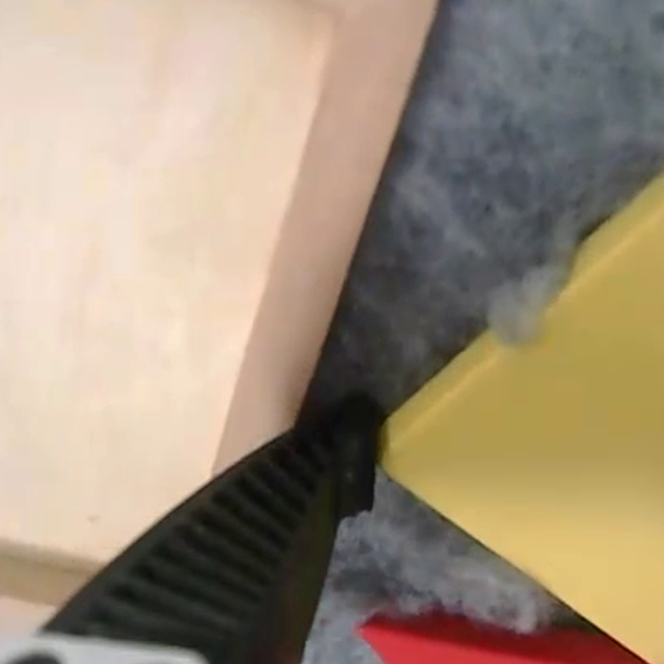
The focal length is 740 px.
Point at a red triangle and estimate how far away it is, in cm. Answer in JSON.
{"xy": [439, 653], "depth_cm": 12.5}
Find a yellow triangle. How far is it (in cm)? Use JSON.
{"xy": [564, 446], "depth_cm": 10.8}
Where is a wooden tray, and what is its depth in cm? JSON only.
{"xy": [137, 106], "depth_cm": 9.3}
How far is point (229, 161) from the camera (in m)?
0.095
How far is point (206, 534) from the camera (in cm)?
9.0
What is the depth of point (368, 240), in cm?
10.1
